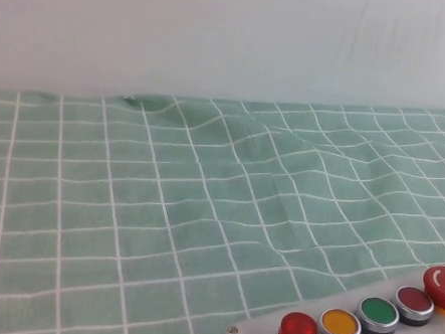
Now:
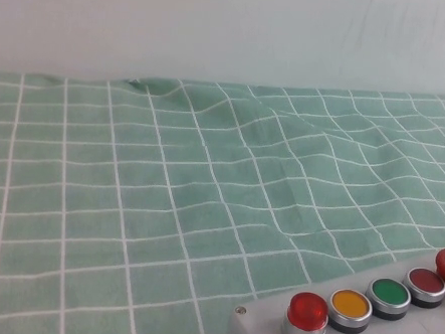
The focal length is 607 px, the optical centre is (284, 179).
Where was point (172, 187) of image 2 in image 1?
[166, 204]
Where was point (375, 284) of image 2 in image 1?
[364, 303]
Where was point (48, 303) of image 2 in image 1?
[44, 322]
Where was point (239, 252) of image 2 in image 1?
[232, 269]
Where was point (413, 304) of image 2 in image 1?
[401, 322]
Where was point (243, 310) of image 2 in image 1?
[235, 330]
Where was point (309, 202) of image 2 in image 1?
[301, 218]
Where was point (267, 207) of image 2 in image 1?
[260, 224]
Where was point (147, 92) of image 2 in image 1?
[141, 108]
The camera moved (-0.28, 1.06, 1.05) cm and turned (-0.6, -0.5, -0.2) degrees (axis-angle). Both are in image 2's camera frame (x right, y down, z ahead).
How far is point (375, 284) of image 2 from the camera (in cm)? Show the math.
Same point in image 1: (364, 303)
Lens distortion: small
Corrected for the turn = (364, 303) rotated by (0.6, 0.5, 0.2) degrees = (369, 297)
Disparity in y = 297 - 284 = 13 px
Pixels from centre = 297 - 179 = 118 px
Depth = (focal length · move down - pixels from centre · move ahead) / disparity = (607 · 1.06 - 118 · 1.05) / 13 = (643.42 - 123.9) / 13 = 519.52 / 13 = 40.0 cm
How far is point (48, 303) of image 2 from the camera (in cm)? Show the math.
Same point in image 1: (44, 322)
Lens distortion: small
Corrected for the turn = (44, 322) rotated by (0.6, 0.5, 0.2) degrees = (50, 314)
Disparity in y = 314 - 303 = 11 px
Pixels from centre = 314 - 179 = 135 px
Depth = (focal length · move down - pixels from centre · move ahead) / disparity = (607 · 1.06 - 135 · 1.05) / 11 = (643.42 - 141.75) / 11 = 501.67 / 11 = 45.6 cm
